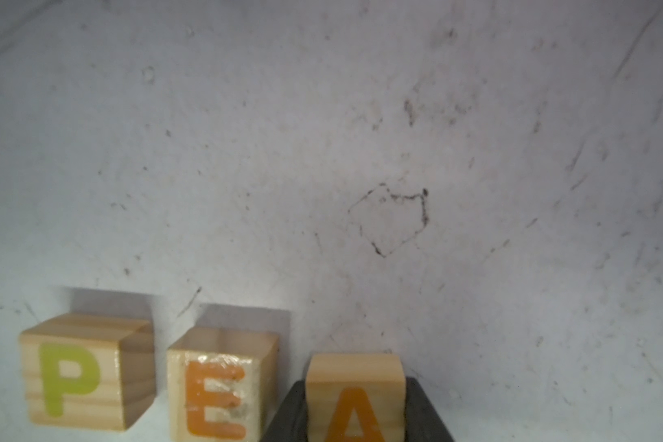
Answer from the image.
lateral and vertical gripper move to the block at pixel (87,357) (centimeters) = 7.9 left / 2.2 up
